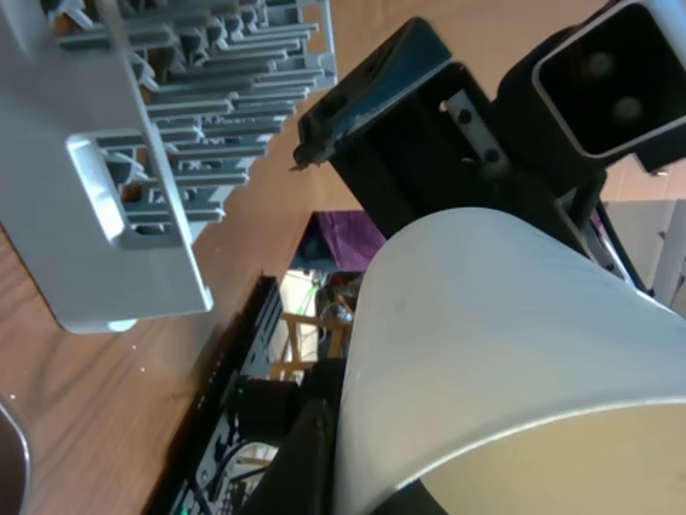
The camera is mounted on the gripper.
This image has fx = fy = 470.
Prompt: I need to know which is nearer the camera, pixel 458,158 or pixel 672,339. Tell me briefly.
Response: The nearer one is pixel 672,339.

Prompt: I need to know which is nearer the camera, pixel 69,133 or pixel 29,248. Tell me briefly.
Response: The nearer one is pixel 69,133.

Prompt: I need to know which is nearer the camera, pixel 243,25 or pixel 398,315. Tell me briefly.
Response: The nearer one is pixel 398,315.

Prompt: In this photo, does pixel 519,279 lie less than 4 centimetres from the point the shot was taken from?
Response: no

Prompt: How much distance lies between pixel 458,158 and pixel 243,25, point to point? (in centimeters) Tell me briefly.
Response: About 43.2 centimetres.

